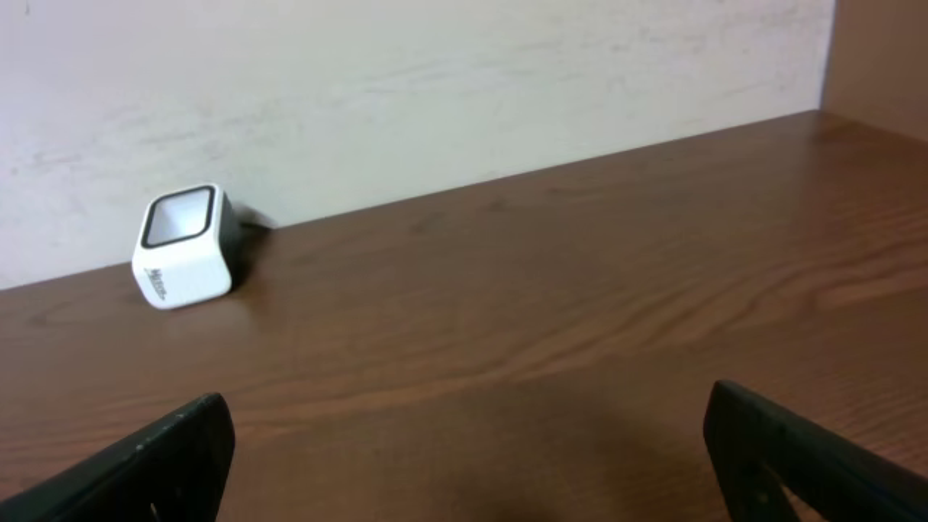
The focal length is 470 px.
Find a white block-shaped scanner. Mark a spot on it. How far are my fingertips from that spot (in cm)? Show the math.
Where the fingertips would meet: pixel (458, 431), depth ≈ 9.5 cm
White block-shaped scanner: pixel (184, 258), depth ≈ 45.6 cm
Forward = object depth − fingertip depth = 45.6 − 9.5 = 36.1 cm
Right of the fingertips ≈ -26.8 cm
Down from the fingertips ≈ -3.5 cm
Total distance = √(forward² + right² + down²) = √(36.1² + (-26.8)² + (-3.5)²) = 45.1 cm
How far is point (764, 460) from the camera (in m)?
0.077
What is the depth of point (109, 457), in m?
0.069
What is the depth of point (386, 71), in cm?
53.2
